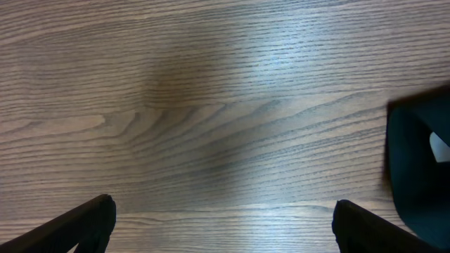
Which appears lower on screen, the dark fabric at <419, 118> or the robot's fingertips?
The robot's fingertips.
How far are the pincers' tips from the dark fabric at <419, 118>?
About 0.231 m.
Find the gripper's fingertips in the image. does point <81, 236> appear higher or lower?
Lower.
